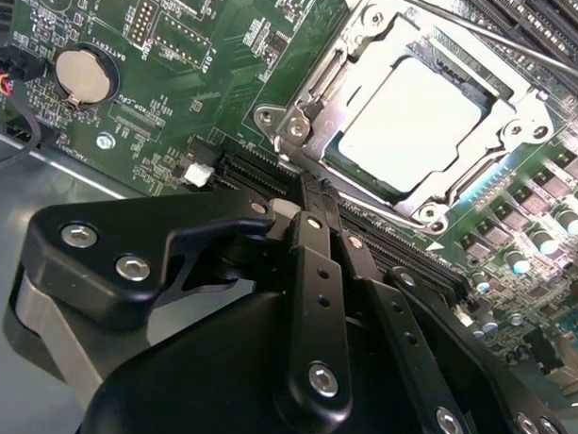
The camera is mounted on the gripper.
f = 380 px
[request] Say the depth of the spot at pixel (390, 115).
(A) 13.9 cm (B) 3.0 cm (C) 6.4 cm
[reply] A
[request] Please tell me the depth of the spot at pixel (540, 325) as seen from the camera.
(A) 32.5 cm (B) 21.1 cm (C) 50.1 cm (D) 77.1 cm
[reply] B
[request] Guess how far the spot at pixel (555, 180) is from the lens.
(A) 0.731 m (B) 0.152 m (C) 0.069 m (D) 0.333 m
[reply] B
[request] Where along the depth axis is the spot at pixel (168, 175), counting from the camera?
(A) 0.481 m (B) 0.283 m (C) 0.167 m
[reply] C
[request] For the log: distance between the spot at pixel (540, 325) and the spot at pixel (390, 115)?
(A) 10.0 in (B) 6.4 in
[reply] B
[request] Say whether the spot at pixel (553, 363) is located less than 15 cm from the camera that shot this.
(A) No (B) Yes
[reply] A
